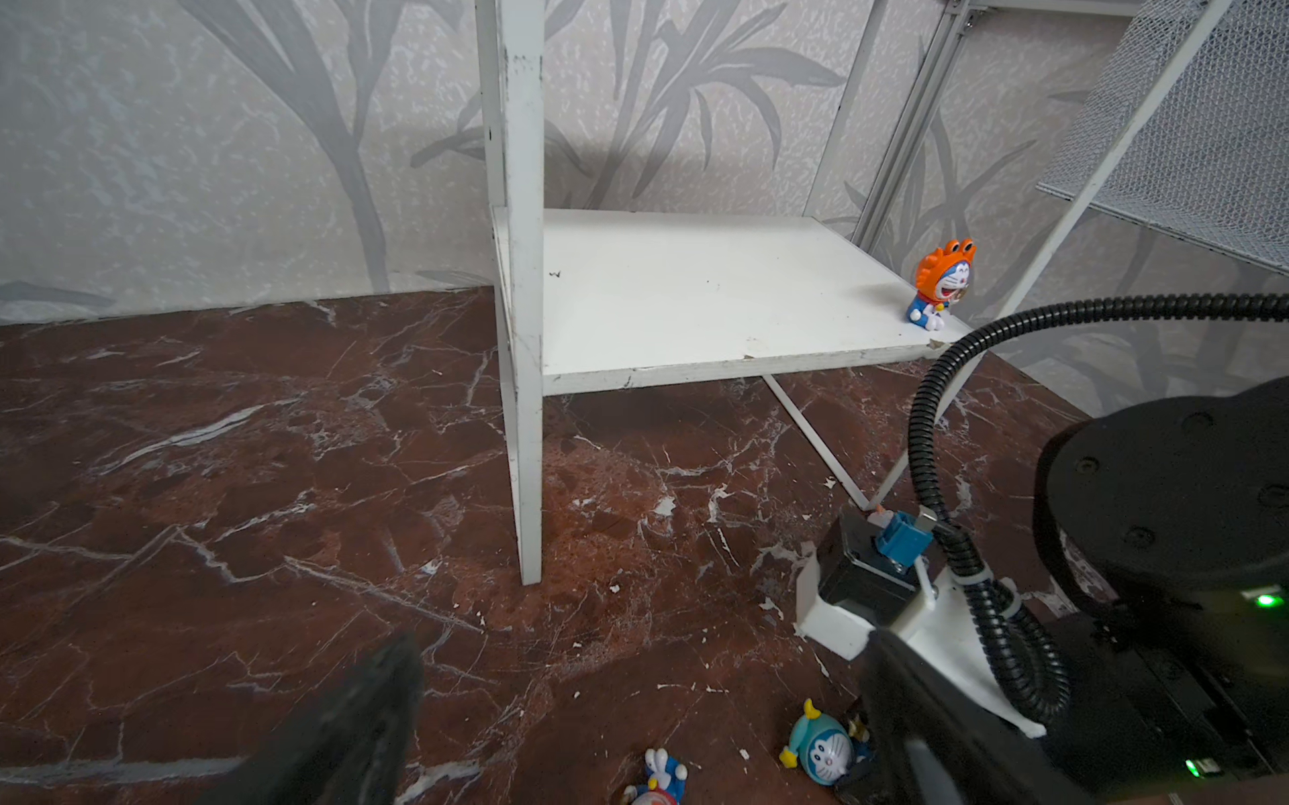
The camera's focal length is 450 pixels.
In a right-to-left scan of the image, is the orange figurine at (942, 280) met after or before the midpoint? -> before
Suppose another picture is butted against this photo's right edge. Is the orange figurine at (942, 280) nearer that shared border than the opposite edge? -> yes
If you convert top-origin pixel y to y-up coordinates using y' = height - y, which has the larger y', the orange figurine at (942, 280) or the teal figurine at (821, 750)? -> the orange figurine
